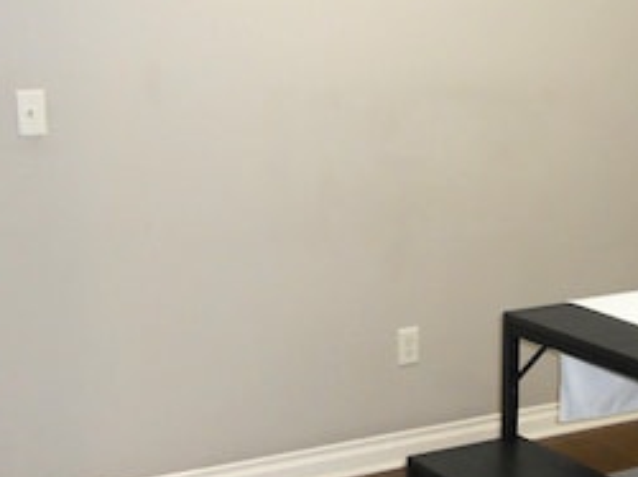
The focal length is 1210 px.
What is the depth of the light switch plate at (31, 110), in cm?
304.1
